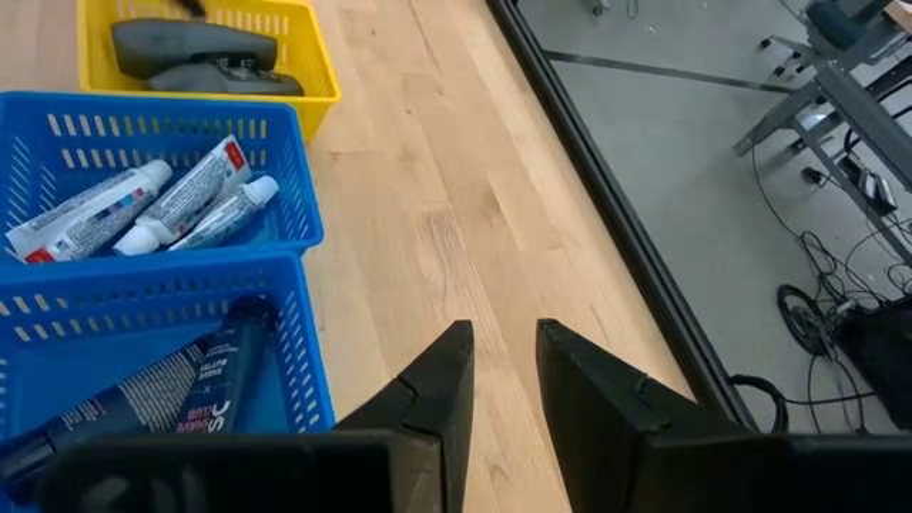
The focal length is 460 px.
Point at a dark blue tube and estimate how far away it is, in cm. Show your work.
Position in the image: (242, 339)
Edges: (206, 359), (253, 379)
Apparent size = √((253 - 206)² + (379 - 359)²) = 51 px
Real size ≈ 2.7 cm
Distance = focal length · real size / apparent size = 460 · 2.7 / 51 = 24.4 cm
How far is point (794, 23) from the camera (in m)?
4.060
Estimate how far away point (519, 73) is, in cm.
53.9
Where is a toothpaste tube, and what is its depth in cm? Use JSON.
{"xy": [232, 213], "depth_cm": 29.1}
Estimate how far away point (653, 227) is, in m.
1.917
